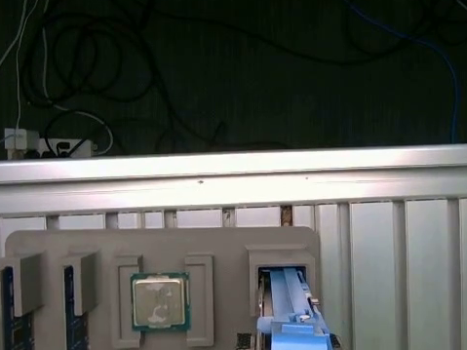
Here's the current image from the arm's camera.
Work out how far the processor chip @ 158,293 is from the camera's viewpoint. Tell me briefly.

Its depth is about 24.6 cm.

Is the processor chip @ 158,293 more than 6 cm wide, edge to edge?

No

